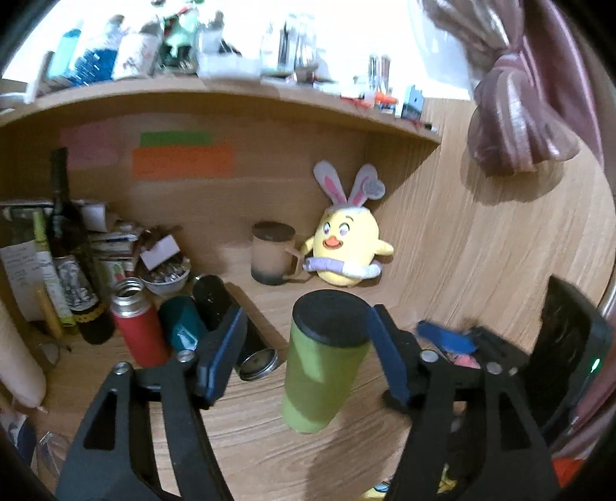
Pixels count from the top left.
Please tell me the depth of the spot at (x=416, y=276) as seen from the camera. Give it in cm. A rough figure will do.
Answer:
46 centimeters.
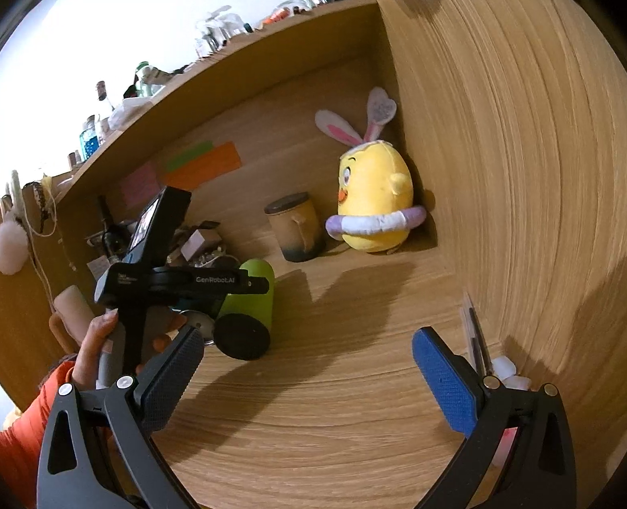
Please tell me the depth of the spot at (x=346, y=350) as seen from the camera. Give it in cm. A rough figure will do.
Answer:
24 centimeters.
